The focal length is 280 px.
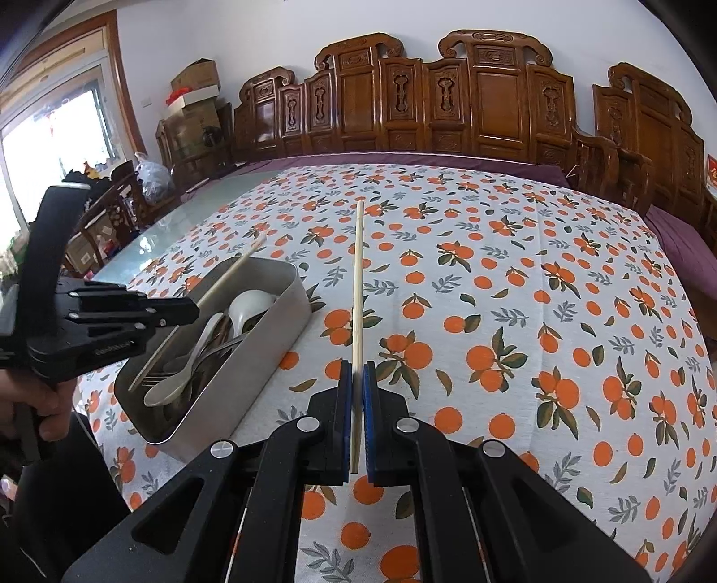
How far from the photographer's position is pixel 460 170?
55.9 cm

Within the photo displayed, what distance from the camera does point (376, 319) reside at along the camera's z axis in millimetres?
266

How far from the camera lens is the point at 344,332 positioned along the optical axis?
0.850 ft

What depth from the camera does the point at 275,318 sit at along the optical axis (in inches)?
8.85

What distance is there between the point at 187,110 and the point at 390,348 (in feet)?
7.038

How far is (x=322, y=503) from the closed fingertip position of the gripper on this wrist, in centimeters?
10.3

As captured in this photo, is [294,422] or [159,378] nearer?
[294,422]

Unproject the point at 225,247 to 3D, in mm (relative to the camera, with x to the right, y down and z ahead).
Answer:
(-235, -98, 445)

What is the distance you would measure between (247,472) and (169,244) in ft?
2.171

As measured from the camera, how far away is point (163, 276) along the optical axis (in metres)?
0.422

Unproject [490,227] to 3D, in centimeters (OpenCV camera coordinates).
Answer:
(19.3, -10.9, 35.7)

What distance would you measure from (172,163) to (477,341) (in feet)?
6.977

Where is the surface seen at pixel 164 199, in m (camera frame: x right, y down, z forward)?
(-1.329, -0.713, 1.470)

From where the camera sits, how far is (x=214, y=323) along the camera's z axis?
277 mm

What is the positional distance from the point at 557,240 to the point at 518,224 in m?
0.067

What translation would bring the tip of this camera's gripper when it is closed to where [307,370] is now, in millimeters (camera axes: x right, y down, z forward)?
(-44, 22, 104)

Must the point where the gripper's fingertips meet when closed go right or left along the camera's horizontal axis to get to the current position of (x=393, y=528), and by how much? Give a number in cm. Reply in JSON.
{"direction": "right", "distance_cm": 2.2}

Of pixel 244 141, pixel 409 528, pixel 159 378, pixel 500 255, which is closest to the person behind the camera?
pixel 409 528

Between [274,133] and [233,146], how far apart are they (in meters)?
0.446

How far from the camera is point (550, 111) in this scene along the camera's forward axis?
0.728 meters

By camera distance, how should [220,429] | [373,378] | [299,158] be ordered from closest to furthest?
[373,378]
[220,429]
[299,158]

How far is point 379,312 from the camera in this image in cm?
27.1

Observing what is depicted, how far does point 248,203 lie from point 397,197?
0.365 m

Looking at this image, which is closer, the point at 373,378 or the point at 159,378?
the point at 373,378

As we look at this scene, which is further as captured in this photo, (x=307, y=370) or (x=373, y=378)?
(x=307, y=370)

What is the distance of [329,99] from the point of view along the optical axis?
120.9 cm

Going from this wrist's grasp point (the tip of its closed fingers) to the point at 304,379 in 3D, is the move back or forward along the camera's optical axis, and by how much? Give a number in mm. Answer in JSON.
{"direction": "forward", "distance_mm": 98}
